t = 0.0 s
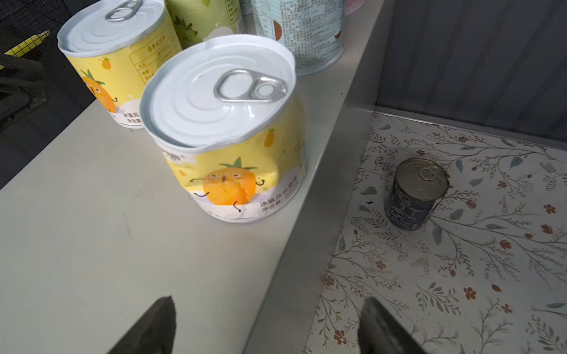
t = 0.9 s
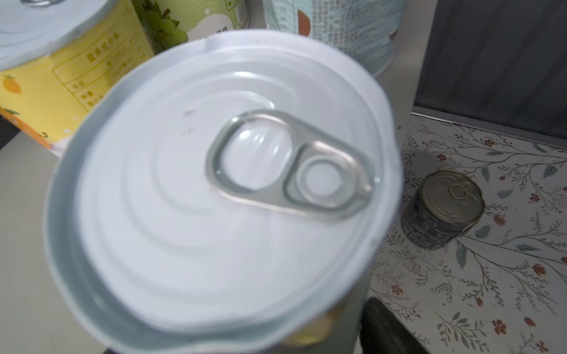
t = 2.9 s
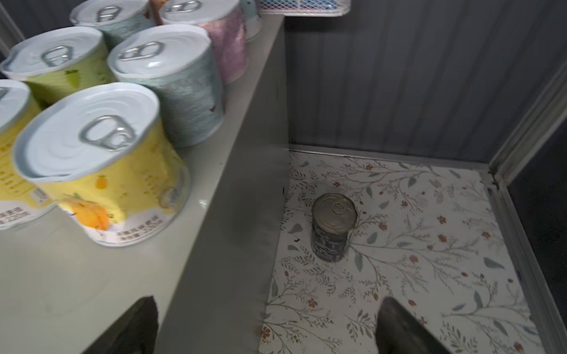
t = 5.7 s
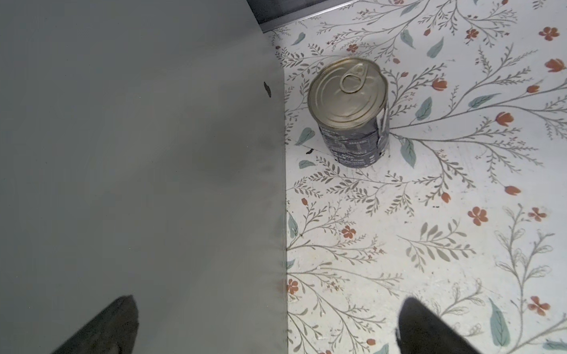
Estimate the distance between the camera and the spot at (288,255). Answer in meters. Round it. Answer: 0.34 m
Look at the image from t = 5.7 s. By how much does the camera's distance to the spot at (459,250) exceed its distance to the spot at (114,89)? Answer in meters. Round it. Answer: 0.16 m
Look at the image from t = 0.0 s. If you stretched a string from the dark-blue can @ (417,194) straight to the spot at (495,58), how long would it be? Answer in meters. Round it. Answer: 0.31 m
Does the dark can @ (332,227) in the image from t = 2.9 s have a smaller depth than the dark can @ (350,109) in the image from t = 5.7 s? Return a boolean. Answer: false
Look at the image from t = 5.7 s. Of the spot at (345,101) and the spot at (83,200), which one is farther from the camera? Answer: the spot at (345,101)
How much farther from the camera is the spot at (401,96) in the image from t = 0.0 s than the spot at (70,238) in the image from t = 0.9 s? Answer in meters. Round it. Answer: 0.58 m
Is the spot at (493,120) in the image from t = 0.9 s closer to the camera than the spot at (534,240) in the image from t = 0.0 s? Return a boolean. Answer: false
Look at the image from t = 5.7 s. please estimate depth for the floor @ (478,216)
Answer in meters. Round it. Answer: 0.28 m
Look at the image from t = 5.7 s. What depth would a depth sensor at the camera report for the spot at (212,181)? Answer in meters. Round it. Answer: 0.20 m
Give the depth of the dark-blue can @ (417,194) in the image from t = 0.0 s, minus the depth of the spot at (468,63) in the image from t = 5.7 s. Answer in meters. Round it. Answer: 0.09 m
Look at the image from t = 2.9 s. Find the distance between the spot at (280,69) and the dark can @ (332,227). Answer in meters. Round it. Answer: 0.24 m
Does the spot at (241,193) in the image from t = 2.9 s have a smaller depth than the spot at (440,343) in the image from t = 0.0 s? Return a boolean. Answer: true
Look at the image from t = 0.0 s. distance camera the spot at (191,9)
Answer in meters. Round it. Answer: 0.20 m
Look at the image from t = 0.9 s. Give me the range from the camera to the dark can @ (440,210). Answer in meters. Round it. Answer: 0.36 m
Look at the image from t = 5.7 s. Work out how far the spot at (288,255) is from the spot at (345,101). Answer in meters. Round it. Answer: 0.19 m
